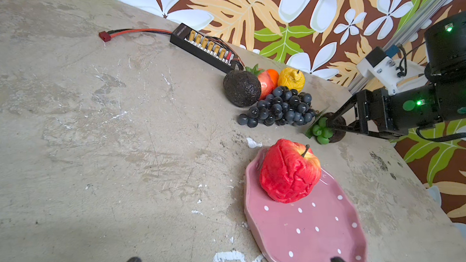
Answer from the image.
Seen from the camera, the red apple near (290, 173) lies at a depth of 9.6 inches.
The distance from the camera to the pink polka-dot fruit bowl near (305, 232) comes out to 10.9 inches.
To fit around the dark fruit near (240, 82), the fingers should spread 2.6 inches.
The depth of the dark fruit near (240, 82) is 14.0 inches.
